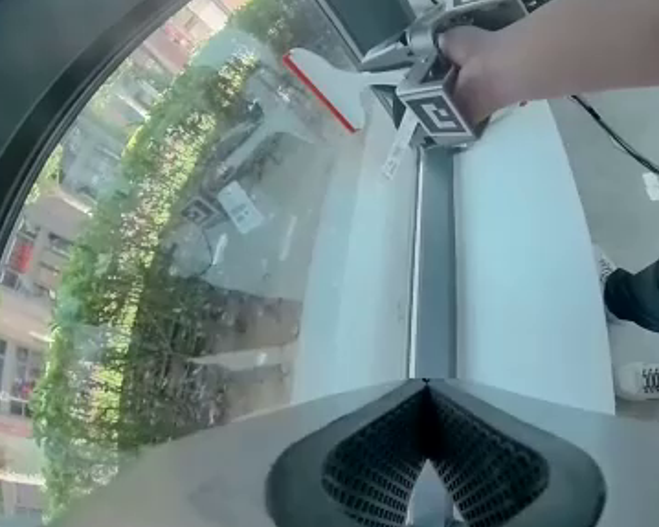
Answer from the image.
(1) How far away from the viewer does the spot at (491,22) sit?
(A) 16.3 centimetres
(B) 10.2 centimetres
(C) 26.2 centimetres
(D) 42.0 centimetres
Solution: A
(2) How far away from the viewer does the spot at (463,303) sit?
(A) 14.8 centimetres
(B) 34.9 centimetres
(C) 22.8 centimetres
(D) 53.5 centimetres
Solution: D
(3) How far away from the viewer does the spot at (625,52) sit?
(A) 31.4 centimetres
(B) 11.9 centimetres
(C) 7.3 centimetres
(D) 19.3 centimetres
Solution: C
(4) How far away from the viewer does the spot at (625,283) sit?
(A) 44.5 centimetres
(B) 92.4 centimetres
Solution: A
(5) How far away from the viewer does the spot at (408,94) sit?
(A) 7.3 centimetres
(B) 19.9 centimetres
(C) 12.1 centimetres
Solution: B
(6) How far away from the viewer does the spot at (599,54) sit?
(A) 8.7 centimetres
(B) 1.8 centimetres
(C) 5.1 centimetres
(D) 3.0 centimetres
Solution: A
